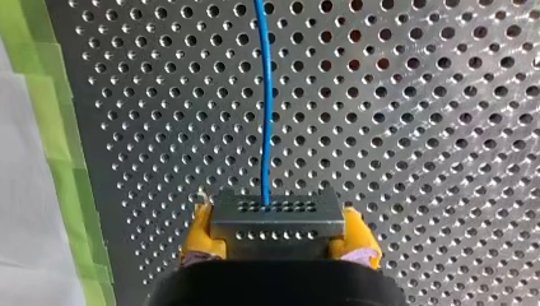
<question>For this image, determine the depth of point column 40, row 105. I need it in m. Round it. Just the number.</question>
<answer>0.34</answer>
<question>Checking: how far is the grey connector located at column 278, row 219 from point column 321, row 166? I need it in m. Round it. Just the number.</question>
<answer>0.19</answer>
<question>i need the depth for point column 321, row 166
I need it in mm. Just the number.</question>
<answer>318</answer>
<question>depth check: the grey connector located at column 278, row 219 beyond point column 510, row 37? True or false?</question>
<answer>false</answer>
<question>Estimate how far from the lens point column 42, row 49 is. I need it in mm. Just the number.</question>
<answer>313</answer>
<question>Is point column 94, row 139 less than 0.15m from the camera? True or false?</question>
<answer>false</answer>
